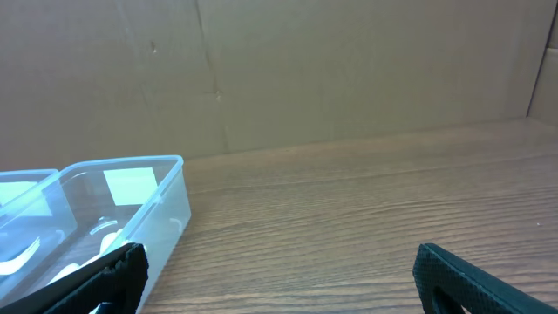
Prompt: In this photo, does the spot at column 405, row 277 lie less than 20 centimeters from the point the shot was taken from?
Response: no

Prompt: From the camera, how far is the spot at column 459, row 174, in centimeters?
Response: 45 centimeters

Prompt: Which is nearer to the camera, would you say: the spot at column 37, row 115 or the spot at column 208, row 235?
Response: the spot at column 208, row 235

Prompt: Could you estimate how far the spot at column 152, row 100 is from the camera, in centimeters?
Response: 59 centimeters

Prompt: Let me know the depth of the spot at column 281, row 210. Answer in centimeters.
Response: 42 centimeters

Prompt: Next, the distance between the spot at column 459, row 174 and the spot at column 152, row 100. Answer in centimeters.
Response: 58 centimeters

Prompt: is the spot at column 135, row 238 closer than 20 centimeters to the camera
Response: no

